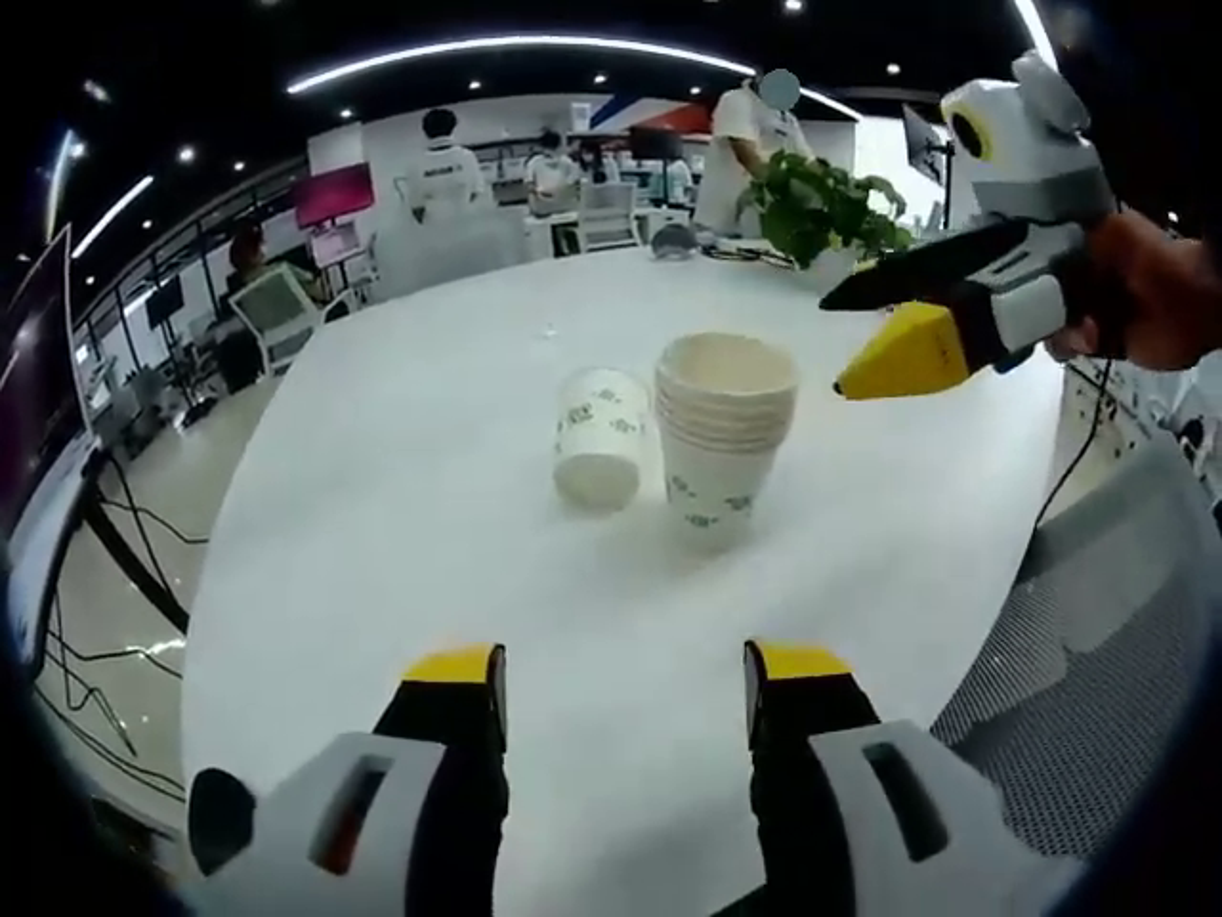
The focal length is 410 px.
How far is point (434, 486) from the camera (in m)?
0.30
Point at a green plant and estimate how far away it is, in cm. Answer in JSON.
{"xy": [821, 199], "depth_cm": 58.7}
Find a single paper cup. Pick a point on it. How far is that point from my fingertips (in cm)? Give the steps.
Where the fingertips would meet: pixel (612, 618), depth ≈ 12.4 cm
Single paper cup: pixel (600, 438), depth ≈ 25.1 cm
Forward = object depth - fingertip depth = 25.1 - 12.4 = 12.7 cm
Right of the fingertips ≈ -1.0 cm
Down from the fingertips ≈ -6.5 cm
Distance = √(forward² + right² + down²) = √(12.7² + (-1.0)² + (-6.5)²) = 14.3 cm
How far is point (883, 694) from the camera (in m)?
0.15
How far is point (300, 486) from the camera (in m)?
0.31
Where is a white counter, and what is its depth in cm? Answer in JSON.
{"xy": [382, 554], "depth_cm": 24.9}
